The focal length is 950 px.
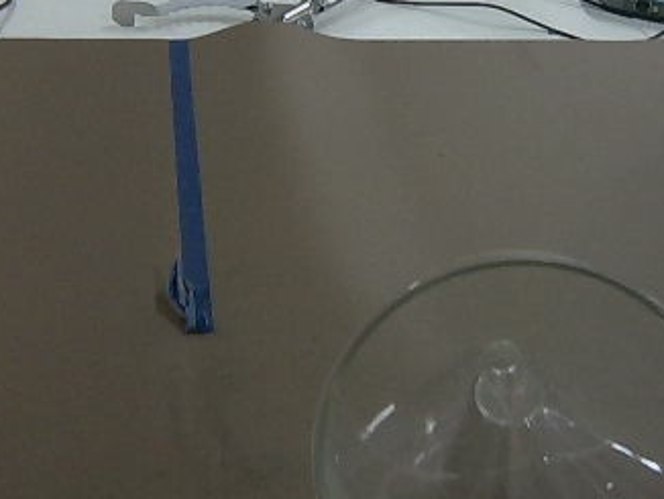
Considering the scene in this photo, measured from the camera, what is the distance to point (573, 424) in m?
0.32

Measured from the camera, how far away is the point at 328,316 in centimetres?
35.7

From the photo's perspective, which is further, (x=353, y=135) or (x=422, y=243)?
(x=353, y=135)

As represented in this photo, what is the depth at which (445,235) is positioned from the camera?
393 millimetres

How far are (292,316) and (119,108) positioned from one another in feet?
0.47

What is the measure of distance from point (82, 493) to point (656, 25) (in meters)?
0.62

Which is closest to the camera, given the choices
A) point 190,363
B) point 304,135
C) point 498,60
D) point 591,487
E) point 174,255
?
point 591,487

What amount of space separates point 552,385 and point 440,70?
20.5 cm

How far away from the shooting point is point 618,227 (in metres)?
0.40

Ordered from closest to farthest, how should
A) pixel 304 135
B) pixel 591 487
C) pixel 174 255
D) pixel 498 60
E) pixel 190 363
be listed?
pixel 591 487, pixel 190 363, pixel 174 255, pixel 304 135, pixel 498 60

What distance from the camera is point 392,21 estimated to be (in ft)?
2.35

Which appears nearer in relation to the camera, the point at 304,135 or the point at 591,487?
the point at 591,487

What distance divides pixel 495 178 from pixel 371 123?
0.216 ft

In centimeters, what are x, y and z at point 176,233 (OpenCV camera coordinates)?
(-6.1, -0.7, 38.2)

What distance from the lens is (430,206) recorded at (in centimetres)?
40.6

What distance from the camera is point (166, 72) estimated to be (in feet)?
1.50

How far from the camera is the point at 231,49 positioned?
47.6 cm

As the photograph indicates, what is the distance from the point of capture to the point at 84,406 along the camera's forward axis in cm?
31.9

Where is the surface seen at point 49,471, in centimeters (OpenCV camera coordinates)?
(-8.3, 6.6, 30.0)

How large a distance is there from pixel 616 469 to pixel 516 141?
181mm

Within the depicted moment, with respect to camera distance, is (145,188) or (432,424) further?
(145,188)

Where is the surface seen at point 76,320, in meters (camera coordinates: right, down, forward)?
(-0.089, 0.024, 0.347)

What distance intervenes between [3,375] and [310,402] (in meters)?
0.10
